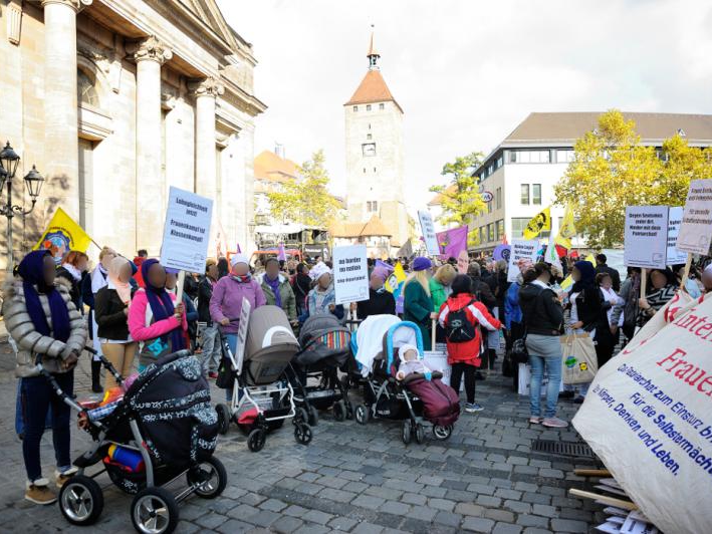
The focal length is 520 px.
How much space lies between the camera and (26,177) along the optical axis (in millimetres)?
13935

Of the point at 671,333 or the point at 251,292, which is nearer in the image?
the point at 671,333

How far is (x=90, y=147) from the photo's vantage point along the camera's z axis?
21273mm

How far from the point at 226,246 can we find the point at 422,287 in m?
11.7

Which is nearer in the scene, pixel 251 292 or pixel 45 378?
pixel 45 378

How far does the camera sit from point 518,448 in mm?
5884

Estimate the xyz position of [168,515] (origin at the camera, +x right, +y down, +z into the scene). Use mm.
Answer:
(-1353, 1791, 3716)

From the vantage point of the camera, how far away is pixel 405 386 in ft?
20.0

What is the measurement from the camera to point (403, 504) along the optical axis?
14.5 feet

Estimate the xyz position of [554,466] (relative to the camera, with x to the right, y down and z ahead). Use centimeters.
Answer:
(203, 204, 532)

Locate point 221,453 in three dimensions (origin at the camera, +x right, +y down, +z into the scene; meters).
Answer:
(-1.48, 2.04, 5.66)

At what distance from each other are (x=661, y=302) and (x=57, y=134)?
58.5 feet

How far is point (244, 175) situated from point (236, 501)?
31.7 m

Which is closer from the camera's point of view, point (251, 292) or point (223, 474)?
point (223, 474)

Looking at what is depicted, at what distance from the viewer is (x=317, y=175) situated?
175ft

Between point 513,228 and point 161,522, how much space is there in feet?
203

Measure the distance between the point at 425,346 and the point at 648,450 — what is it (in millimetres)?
5360

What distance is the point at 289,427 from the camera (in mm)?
6717

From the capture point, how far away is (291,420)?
694cm

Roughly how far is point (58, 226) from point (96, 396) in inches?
127

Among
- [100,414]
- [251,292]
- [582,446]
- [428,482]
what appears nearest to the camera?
[100,414]

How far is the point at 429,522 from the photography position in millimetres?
4096

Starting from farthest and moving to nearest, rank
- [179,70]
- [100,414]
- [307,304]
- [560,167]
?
[560,167]
[179,70]
[307,304]
[100,414]
